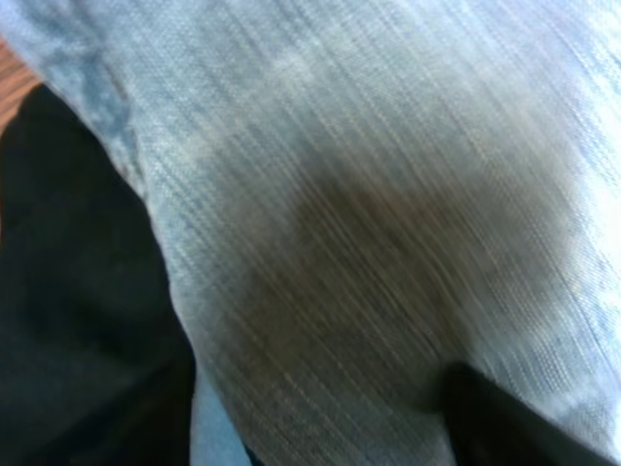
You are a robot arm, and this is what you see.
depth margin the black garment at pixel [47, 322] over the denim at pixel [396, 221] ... 5.4 centimetres.
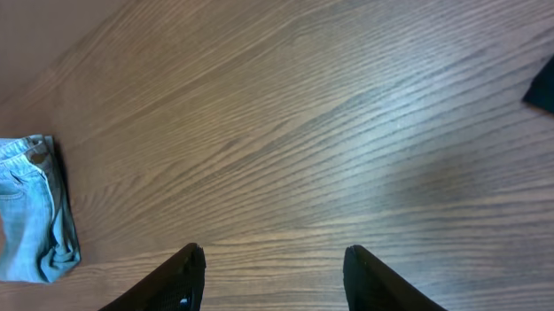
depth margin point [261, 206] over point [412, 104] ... 7.6 centimetres.
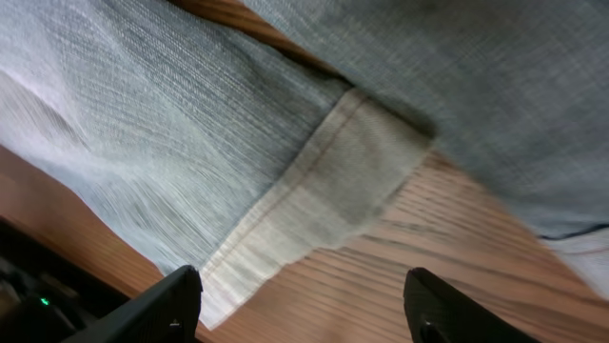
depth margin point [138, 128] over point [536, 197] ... 5.8 centimetres.
